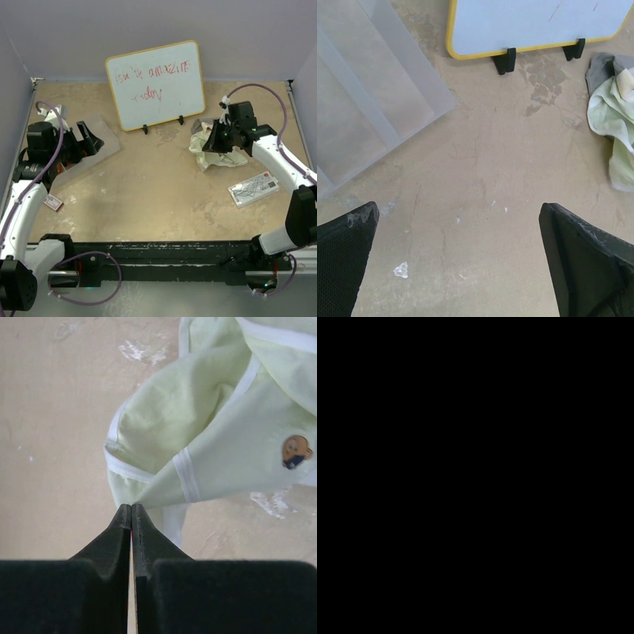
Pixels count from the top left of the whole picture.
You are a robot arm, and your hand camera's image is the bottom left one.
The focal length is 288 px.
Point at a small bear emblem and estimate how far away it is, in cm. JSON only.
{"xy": [297, 450], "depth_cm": 18.1}
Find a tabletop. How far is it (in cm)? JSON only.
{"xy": [15, 449], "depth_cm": 35.9}
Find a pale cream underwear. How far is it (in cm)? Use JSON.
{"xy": [252, 403], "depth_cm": 17.4}
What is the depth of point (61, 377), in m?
0.293
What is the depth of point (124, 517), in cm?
12.0
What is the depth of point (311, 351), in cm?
16.1
